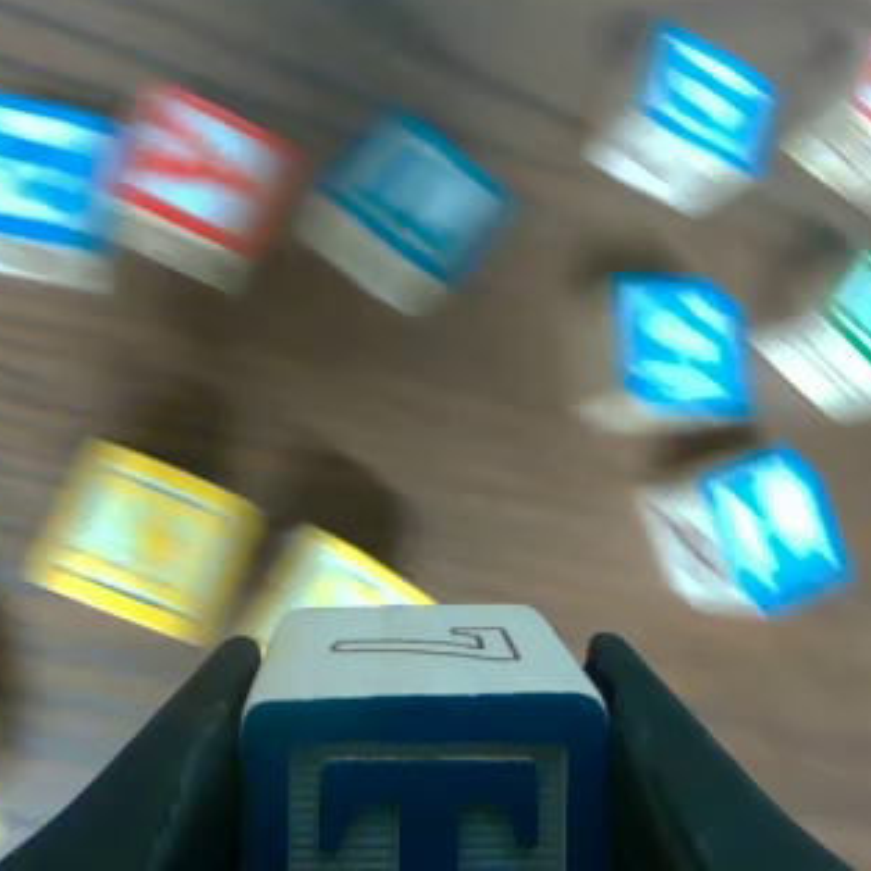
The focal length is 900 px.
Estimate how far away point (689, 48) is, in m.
0.238
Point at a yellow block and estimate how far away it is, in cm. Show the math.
Position in the image: (153, 533)
Opposite edges: (117, 613), (175, 469)
Size in pixels = √((175 − 117)² + (613 − 469)²) = 155 px
Physical size ≈ 3.0 cm
Distance from the camera = focal length × physical size ÷ size in pixels = 900 × 3.0 ÷ 155 = 17.4 cm
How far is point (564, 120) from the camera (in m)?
0.260
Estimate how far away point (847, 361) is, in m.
0.241
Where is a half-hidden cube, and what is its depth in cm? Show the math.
Position in the image: (423, 714)
Opposite edges: (242, 737), (606, 737)
Size in pixels = 606 − 242 = 364 px
Physical size ≈ 3.0 cm
Distance from the camera = focal length × physical size ÷ size in pixels = 900 × 3.0 ÷ 364 = 7.4 cm
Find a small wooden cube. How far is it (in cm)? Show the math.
Position in the image: (683, 137)
Opposite edges: (656, 197), (731, 55)
Size in pixels = √((731 − 656)² + (197 − 55)²) = 161 px
Physical size ≈ 4.2 cm
Distance from the camera = focal length × physical size ÷ size in pixels = 900 × 4.2 ÷ 161 = 23.5 cm
